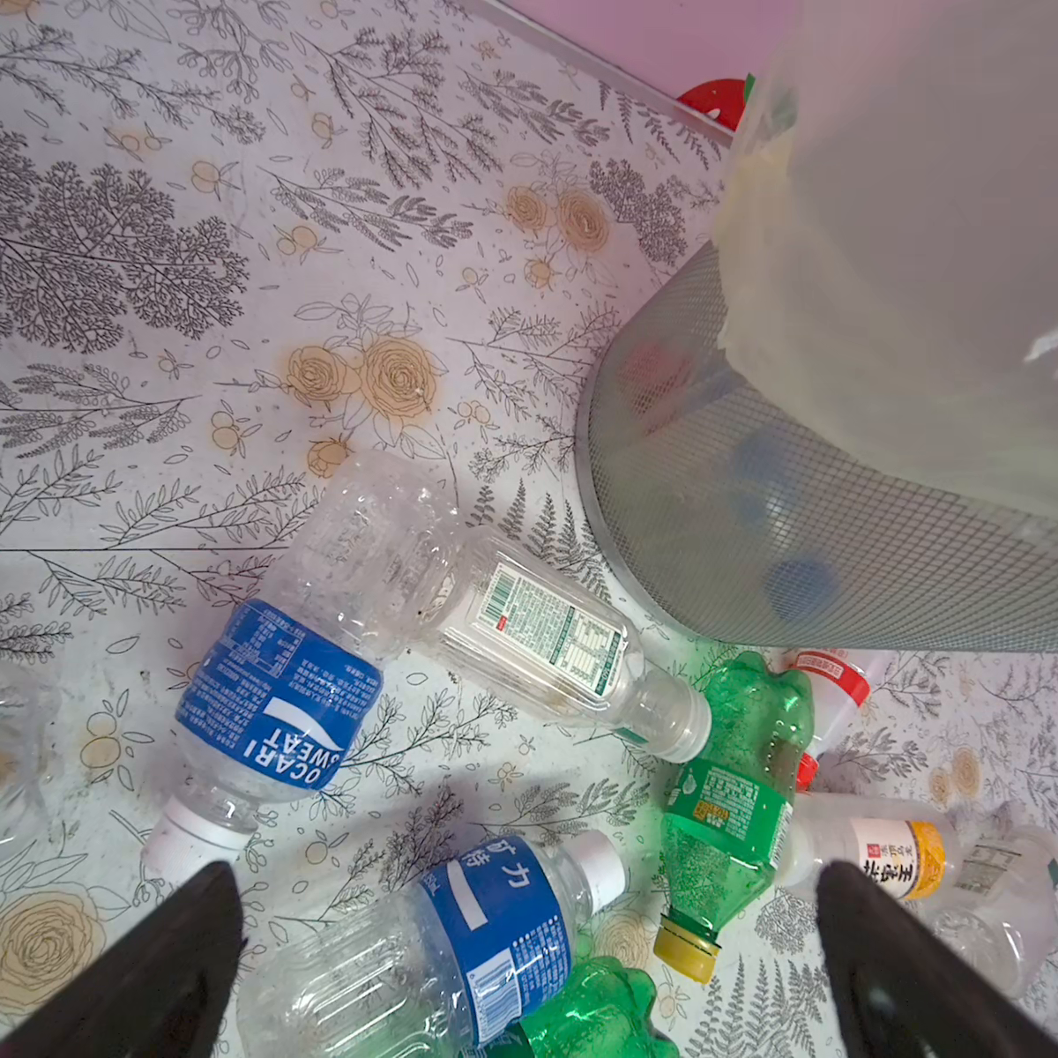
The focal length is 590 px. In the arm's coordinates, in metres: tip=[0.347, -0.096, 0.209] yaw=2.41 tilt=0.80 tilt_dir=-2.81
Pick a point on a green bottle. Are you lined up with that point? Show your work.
Green bottle: pixel (726, 809)
Going straight down, the gripper lands at: (330, 769)
Error right in the image ≈ 0.191 m
Error up in the image ≈ -0.026 m
Image right, in the arm's axes = (cos(yaw), sin(yaw)) = (cos(2.41), sin(2.41)) = (-0.744, 0.668)
Image up, in the arm's axes = (-sin(yaw), cos(yaw)) = (-0.668, -0.744)
Move = error right × image right + error up × image up = 0.191 × (-0.744, 0.668) + (-0.026) × (-0.668, -0.744) = (-0.125, 0.147) m
Target = tip + move = (0.347, -0.096) + (-0.125, 0.147) = (0.222, 0.051) m
Distance to move = √((-0.125)² + 0.147²) = 0.193 m
Lined up (within 0.02 m)? 0.193 ≥ 0.02, so no
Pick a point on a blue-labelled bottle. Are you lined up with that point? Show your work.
Blue-labelled bottle: pixel (286, 685)
Going straight down, the gripper lands at: (330, 769)
Error right in the image ≈ -0.026 m
Error up in the image ≈ 0.034 m
Image right, in the arm's axes = (cos(yaw), sin(yaw)) = (cos(2.41), sin(2.41)) = (-0.744, 0.668)
Image up, in the arm's axes = (-sin(yaw), cos(yaw)) = (-0.668, -0.744)
Move = error right × image right + error up × image up = -0.026 × (-0.744, 0.668) + 0.034 × (-0.668, -0.744) = (-0.003, -0.043) m
Target = tip + move = (0.347, -0.096) + (-0.003, -0.043) = (0.344, -0.139) m
Distance to move = √((-0.003)² + (-0.043)²) = 0.043 m
Lined up (within 0.02 m)? 0.043 ≥ 0.02, so no
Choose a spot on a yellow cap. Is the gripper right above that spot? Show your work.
Yellow cap: pixel (685, 949)
Going straight down, the gripper lands at: (330, 769)
Error right in the image ≈ 0.173 m
Error up in the image ≈ -0.088 m
Image right, in the arm's axes = (cos(yaw), sin(yaw)) = (cos(2.41), sin(2.41)) = (-0.744, 0.668)
Image up, in the arm's axes = (-sin(yaw), cos(yaw)) = (-0.668, -0.744)
Move = error right × image right + error up × image up = 0.173 × (-0.744, 0.668) + (-0.088) × (-0.668, -0.744) = (-0.070, 0.181) m
Target = tip + move = (0.347, -0.096) + (-0.070, 0.181) = (0.277, 0.085) m
Distance to move = √((-0.070)² + 0.181²) = 0.194 m
Lined up (within 0.02 m)? 0.194 ≥ 0.02, so no
